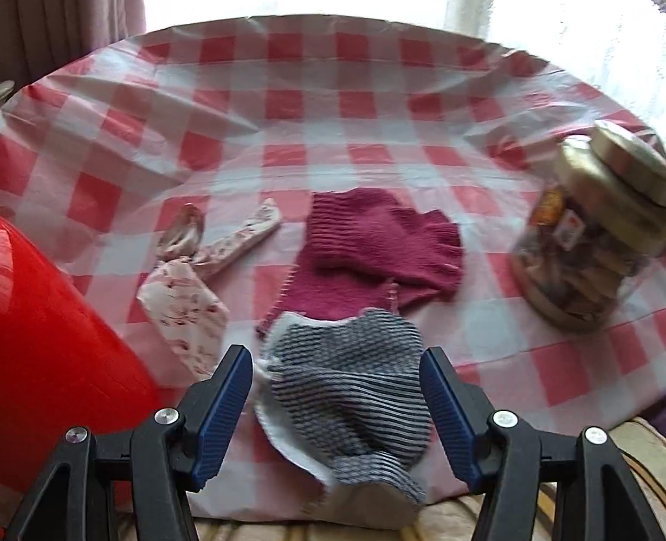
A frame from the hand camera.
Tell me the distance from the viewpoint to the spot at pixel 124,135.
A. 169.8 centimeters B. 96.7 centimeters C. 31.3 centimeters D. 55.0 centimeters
C
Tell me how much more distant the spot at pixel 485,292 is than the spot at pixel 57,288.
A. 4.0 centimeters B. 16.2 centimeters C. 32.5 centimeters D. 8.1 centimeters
B
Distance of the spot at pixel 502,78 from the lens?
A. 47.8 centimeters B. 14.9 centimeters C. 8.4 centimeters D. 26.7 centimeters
A
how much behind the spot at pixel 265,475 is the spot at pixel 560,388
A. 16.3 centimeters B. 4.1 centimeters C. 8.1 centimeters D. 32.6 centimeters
B
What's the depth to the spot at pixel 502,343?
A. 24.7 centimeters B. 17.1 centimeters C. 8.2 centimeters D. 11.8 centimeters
A
